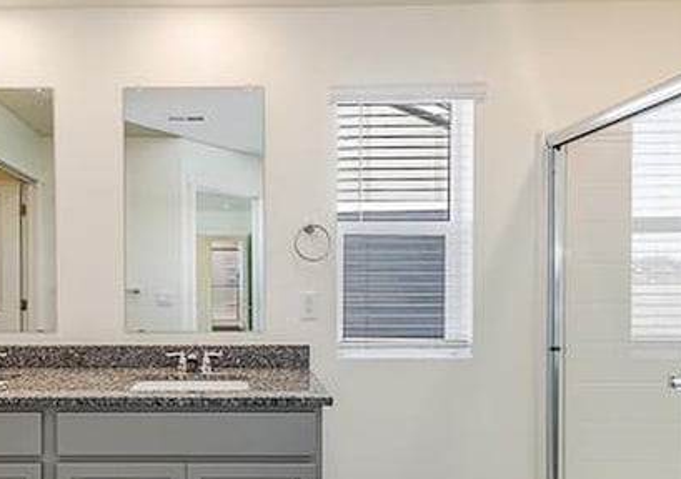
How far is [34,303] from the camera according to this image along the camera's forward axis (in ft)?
10.1

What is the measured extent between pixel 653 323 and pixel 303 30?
1827mm

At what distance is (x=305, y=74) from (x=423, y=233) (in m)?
0.85

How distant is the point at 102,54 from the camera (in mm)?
3158

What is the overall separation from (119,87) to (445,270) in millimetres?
1604

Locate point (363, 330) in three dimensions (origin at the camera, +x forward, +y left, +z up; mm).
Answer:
(3254, -99, -395)

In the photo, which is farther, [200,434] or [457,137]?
[457,137]

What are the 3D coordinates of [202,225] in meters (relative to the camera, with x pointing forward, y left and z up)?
(3.14, 0.58, 0.06)

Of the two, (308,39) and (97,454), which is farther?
(308,39)

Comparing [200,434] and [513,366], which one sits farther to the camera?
[513,366]

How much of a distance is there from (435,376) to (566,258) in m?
0.73

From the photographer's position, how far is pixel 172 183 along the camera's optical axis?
3141mm

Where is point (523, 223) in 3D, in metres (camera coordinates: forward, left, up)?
(3.28, -0.77, 0.06)

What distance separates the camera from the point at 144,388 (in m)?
2.58

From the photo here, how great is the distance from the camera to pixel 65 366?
119 inches

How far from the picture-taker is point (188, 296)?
312cm

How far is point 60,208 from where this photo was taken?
3.10 metres

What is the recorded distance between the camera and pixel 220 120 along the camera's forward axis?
3.18m

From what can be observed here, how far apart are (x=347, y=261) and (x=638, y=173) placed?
1191 mm

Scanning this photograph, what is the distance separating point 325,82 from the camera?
3.25 metres

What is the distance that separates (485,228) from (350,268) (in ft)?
1.95
